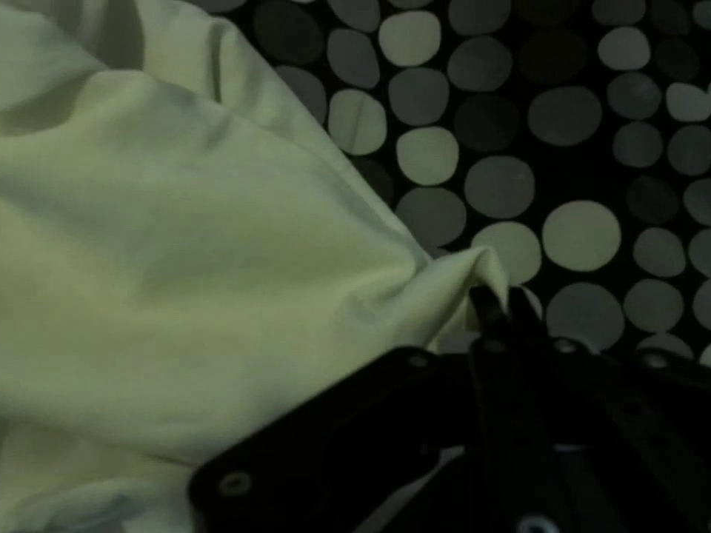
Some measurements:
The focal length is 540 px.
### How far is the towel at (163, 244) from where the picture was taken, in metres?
Around 0.160m

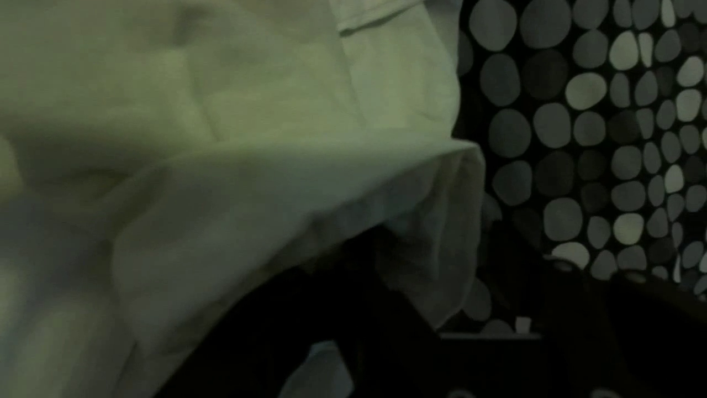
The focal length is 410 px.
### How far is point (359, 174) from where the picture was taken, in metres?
Around 0.120m

